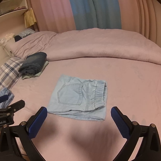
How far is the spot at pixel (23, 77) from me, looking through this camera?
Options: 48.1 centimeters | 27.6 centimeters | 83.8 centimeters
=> 48.1 centimeters
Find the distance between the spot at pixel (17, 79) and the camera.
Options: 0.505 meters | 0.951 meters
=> 0.505 meters
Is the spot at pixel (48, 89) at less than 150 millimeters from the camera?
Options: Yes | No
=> No
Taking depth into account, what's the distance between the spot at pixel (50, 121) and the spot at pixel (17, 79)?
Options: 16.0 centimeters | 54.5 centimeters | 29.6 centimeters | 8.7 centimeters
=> 54.5 centimeters
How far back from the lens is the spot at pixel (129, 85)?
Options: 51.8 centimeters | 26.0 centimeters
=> 26.0 centimeters
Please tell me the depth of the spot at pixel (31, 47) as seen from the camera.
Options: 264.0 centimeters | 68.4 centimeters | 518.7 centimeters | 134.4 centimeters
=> 68.4 centimeters
